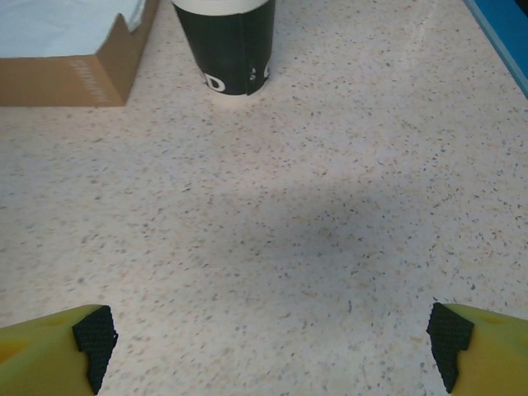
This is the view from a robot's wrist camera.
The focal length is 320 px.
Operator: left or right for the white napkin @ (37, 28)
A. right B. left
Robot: B. left
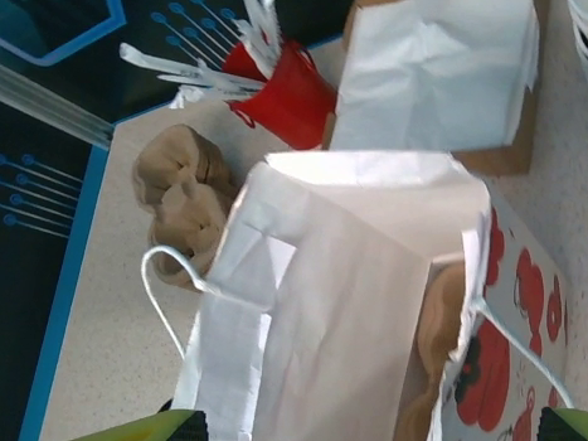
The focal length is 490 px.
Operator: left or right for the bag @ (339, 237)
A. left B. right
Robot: A. left
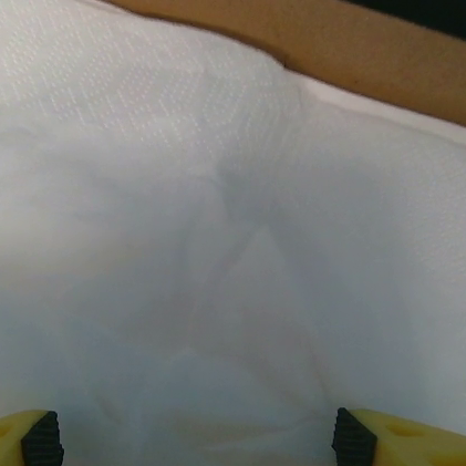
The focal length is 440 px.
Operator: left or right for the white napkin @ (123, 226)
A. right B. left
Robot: B. left
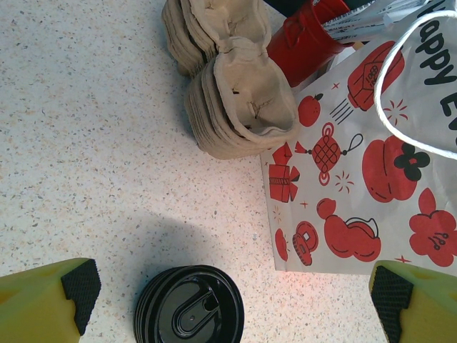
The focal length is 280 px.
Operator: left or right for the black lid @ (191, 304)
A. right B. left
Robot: B. left
